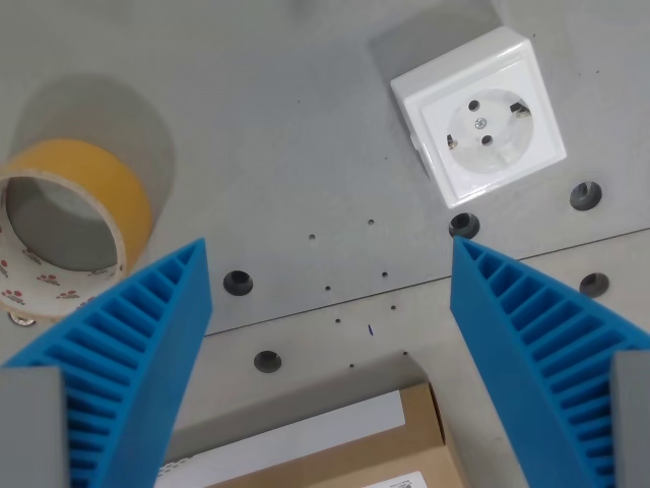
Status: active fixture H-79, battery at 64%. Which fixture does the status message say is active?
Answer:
The active fixture is H-79.
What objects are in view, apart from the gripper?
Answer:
A tape roll, a power socket and a cardboard box
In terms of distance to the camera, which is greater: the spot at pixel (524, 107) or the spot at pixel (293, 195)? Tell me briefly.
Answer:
The spot at pixel (293, 195), I'd say.
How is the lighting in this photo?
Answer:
The lighting is soft and fairly even, with faint shadows beside the objects.
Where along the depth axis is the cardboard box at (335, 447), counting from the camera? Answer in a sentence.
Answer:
I'd estimate 0.386 m.
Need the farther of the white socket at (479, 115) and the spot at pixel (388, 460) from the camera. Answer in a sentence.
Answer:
The spot at pixel (388, 460) sits farther back.
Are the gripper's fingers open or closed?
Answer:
Open
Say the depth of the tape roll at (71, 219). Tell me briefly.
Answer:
About 0.357 m.
